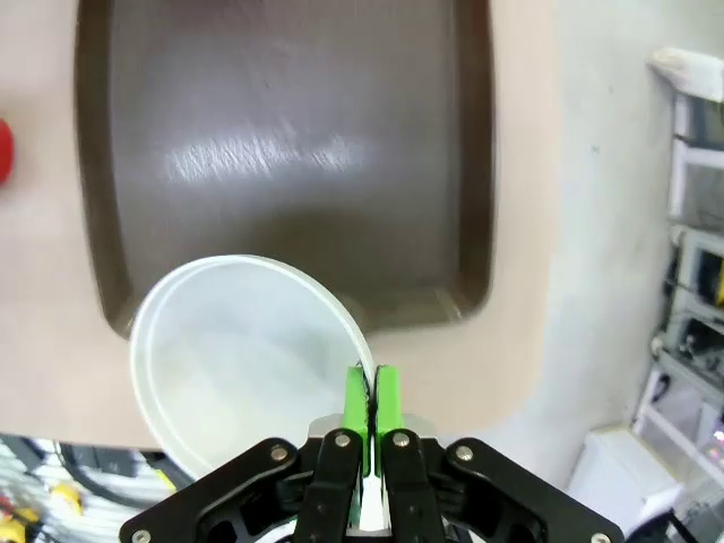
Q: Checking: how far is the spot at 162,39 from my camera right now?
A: 22.5 cm.
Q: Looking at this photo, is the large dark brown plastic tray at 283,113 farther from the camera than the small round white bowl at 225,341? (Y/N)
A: Y.
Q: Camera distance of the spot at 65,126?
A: 23.4 cm.
